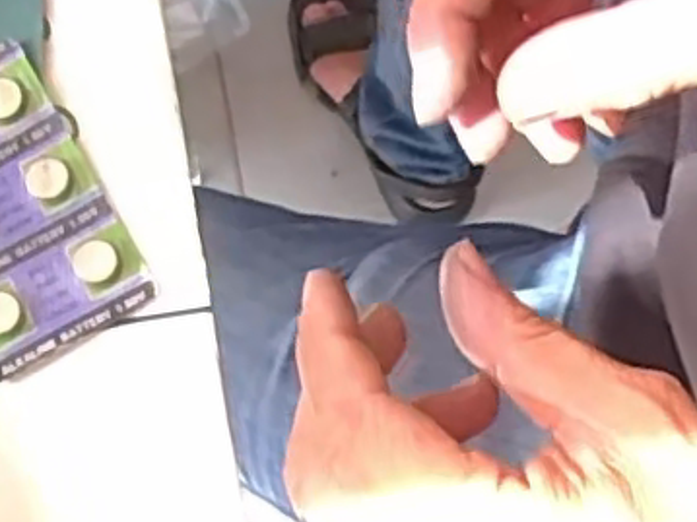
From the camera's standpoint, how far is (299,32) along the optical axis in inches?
41.38

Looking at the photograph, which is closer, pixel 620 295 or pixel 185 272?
pixel 185 272

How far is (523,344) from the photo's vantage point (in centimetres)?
25.2

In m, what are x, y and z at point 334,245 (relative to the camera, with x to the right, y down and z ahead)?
(-0.007, -0.007, 0.524)

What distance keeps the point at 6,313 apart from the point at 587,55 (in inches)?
6.05

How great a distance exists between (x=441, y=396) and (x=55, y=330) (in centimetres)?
9.9

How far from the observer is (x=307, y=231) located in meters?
0.535

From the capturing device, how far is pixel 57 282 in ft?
0.940

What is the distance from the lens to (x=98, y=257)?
28.7 cm

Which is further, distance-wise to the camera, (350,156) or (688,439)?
(350,156)

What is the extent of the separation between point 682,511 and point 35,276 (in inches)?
6.47

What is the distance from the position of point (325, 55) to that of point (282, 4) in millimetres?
87

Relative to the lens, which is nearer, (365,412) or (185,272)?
(365,412)

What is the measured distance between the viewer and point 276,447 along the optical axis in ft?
1.575

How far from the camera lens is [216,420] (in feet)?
0.944

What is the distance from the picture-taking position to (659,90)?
246 millimetres

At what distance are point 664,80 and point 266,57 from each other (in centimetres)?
85.1

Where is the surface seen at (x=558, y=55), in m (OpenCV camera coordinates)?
(0.045, -0.045, 0.251)

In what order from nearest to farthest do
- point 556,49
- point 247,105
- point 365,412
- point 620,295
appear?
point 365,412 < point 556,49 < point 620,295 < point 247,105

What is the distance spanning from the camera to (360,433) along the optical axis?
0.221 metres

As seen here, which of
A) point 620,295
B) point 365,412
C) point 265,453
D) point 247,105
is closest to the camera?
point 365,412

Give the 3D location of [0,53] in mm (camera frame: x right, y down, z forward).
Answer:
(-94, -57, 296)

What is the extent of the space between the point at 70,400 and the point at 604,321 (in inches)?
7.70
